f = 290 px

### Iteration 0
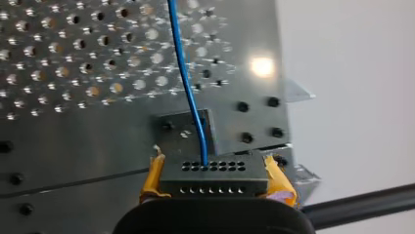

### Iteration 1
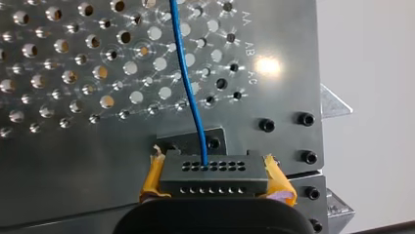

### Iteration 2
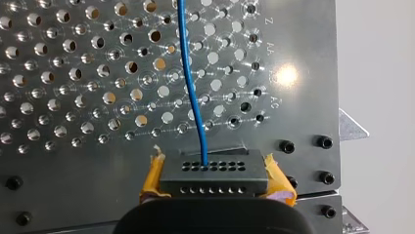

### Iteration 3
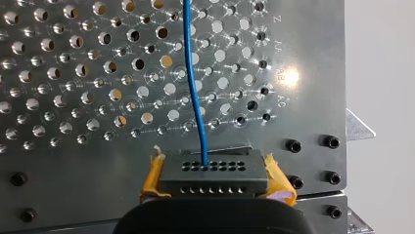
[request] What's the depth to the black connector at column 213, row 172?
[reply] Approximately 0.112 m.
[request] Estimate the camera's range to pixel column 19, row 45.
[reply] Approximately 0.206 m.
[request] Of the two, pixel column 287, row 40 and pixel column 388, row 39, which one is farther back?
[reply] Pixel column 388, row 39.
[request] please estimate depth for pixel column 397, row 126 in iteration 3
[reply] Approximately 0.270 m.
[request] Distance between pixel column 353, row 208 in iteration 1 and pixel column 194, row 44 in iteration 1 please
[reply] Approximately 0.224 m.
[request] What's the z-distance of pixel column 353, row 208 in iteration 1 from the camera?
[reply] Approximately 0.292 m.
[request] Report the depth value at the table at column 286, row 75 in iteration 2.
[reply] Approximately 0.222 m.
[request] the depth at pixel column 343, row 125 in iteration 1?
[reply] Approximately 0.263 m.
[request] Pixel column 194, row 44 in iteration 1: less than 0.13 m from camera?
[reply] No.
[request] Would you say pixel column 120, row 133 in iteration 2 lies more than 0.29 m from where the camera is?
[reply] No.
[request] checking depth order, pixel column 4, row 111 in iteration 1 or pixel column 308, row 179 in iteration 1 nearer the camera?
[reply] Pixel column 4, row 111 in iteration 1.
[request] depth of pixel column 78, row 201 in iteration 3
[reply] Approximately 0.232 m.
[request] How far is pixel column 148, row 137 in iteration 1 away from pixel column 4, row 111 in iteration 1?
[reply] Approximately 0.095 m.
